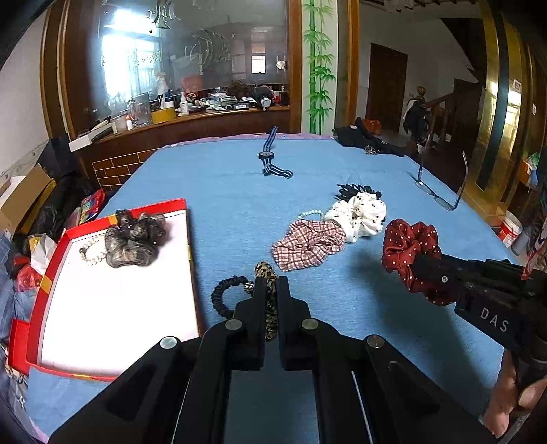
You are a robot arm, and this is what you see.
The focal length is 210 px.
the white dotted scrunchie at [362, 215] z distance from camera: 28 cm.
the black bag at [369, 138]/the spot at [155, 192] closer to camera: The spot at [155, 192].
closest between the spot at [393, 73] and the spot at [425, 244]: The spot at [425, 244].
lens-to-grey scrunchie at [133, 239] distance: 22 cm.
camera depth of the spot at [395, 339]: 17 cm.
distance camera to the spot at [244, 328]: 8 cm.
